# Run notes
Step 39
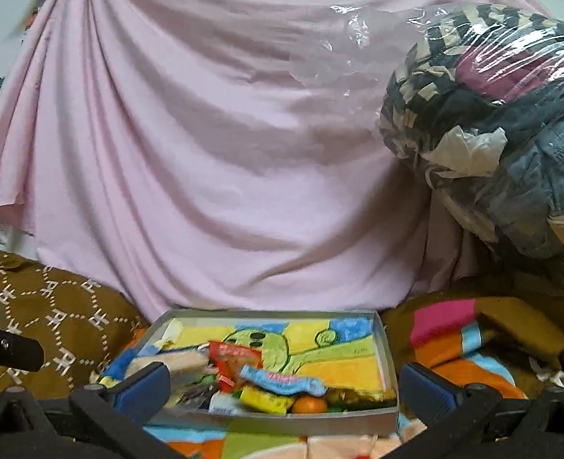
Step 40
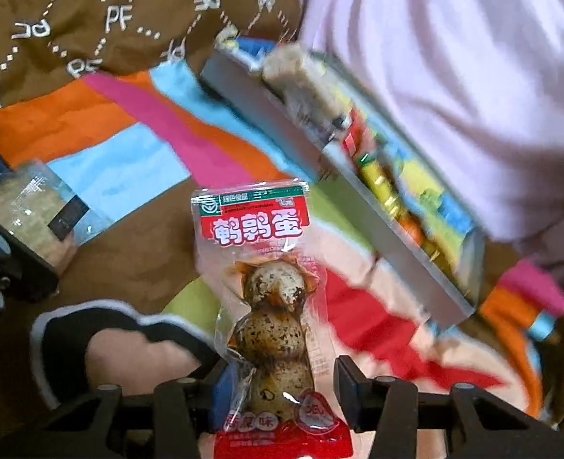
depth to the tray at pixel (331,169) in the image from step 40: 30.5 cm
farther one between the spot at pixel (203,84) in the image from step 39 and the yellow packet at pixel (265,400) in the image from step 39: The spot at pixel (203,84) in the image from step 39
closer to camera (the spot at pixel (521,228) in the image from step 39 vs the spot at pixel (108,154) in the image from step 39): The spot at pixel (521,228) in the image from step 39
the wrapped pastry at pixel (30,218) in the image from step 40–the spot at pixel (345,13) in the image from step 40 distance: 52.3 cm
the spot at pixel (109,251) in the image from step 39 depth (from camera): 58.4 cm
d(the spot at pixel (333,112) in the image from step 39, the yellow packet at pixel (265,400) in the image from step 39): 50.9 cm
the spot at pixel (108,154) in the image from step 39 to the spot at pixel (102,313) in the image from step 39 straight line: 30.6 cm
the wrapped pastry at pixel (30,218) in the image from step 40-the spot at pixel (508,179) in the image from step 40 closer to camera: The wrapped pastry at pixel (30,218) in the image from step 40
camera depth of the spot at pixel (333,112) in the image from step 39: 64.1 cm
